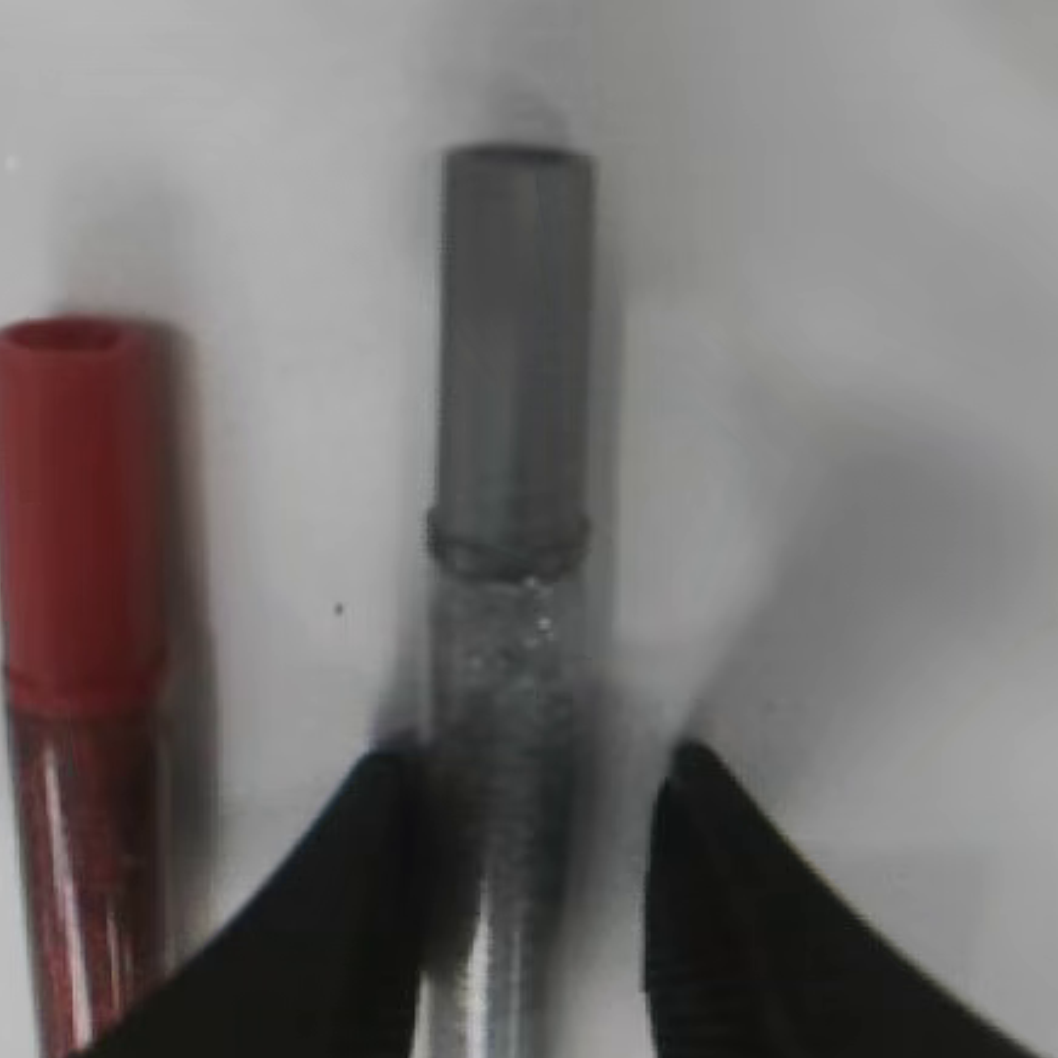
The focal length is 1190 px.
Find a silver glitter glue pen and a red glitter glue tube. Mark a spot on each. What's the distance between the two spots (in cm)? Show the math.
Silver glitter glue pen: pixel (510, 520), depth: about 10.0 cm
Red glitter glue tube: pixel (78, 418), depth: about 9.6 cm
Offset in the image plane: about 3.5 cm
Depth offset = 10.0 - 9.6 = 0.4 cm
Total distance = sqrt(offset in the image plane^2 + depth offset^2) = sqrt(3.5^2 + 0.4^2) = 3.5 cm
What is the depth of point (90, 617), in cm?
10.1
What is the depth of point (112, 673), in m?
0.104
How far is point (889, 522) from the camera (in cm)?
10.9
